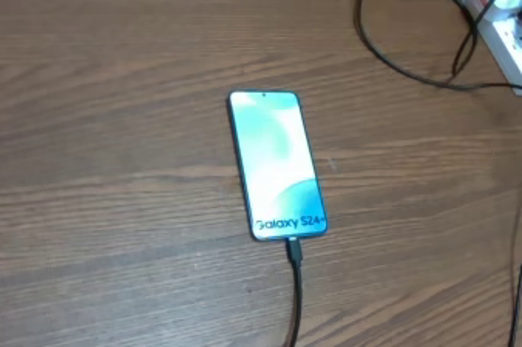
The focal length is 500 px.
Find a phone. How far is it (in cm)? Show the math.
Pixel: (284, 204)
Edges: (239, 170), (311, 156)
Size in pixels = √((311 - 239)² + (170 - 156)²) = 73 px
Actual size ≈ 7.5 cm
Distance from the camera = focal length · actual size / size in pixels = 500 · 7.5 / 73 = 51.4 cm
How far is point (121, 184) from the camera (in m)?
0.438
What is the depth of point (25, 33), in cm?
46.0
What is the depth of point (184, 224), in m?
0.444
